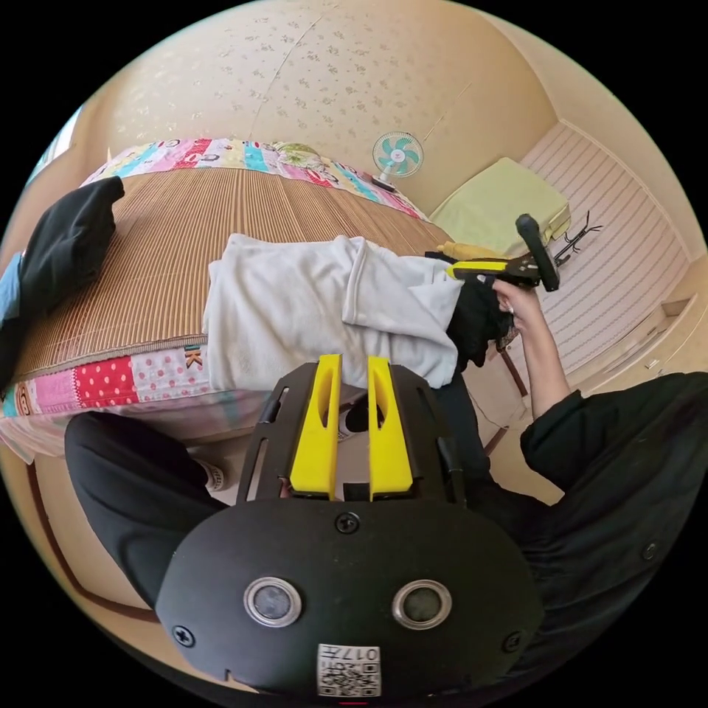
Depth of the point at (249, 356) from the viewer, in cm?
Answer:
22.8 cm.
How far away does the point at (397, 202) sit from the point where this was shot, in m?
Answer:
1.096 m.
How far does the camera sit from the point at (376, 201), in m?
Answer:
0.889 m.
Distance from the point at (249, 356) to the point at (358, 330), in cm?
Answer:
17.0 cm.
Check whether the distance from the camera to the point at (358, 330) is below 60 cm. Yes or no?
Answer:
Yes.
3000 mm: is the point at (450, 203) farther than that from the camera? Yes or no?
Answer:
No.
